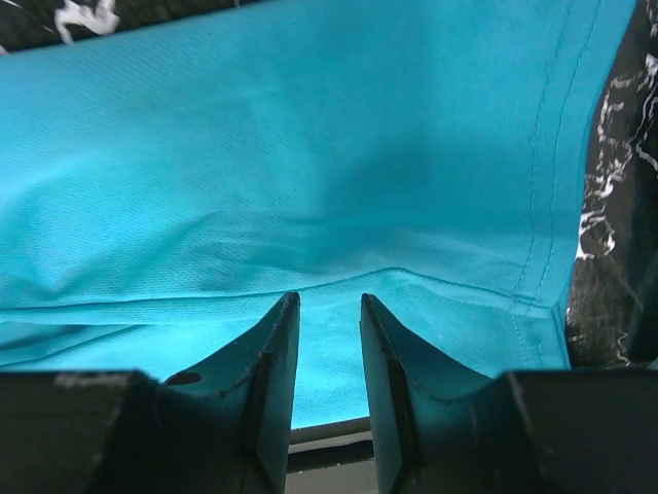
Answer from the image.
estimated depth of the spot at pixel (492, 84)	0.14 m
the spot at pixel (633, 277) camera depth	0.19 m
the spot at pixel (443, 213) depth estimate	0.17 m
